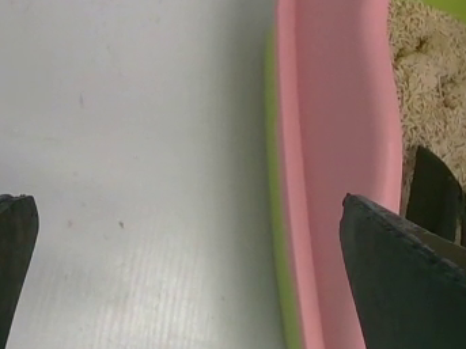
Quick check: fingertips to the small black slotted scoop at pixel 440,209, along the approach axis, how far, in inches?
4.6
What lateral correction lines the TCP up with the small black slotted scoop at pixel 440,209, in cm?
right: 17.6
